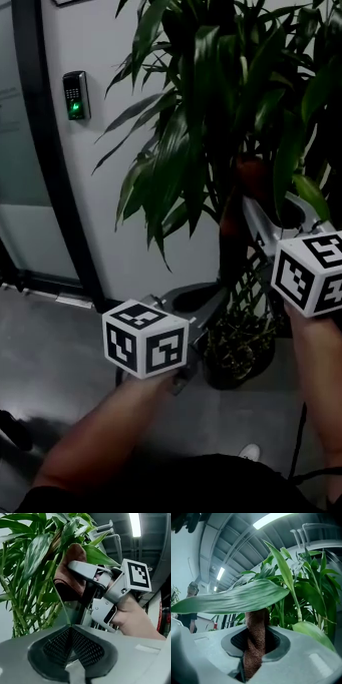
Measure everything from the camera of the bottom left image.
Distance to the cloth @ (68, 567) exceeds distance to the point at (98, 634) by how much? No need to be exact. 0.09 m
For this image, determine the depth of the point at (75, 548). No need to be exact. 0.16 m
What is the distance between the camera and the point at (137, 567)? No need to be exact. 0.13 m
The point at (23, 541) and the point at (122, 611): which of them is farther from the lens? The point at (23, 541)
